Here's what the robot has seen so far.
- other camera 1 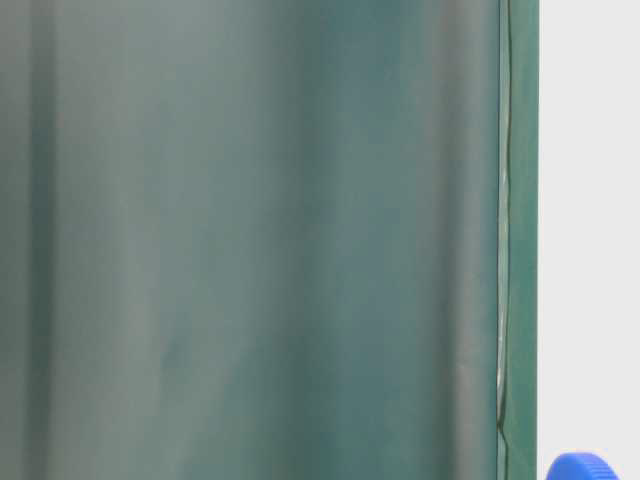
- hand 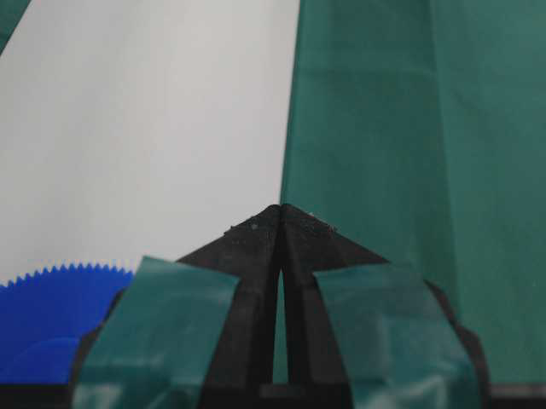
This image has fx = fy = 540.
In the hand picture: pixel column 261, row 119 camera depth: 14.0 inches.
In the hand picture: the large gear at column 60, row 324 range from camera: 10.4 inches.
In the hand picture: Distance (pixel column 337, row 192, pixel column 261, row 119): 2.8 inches.
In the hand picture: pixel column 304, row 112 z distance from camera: 14.4 inches.
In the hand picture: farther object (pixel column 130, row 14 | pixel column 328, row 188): Pixel column 130, row 14.
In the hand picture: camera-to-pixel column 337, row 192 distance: 13.1 inches.
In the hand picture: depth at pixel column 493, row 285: 11.9 inches.
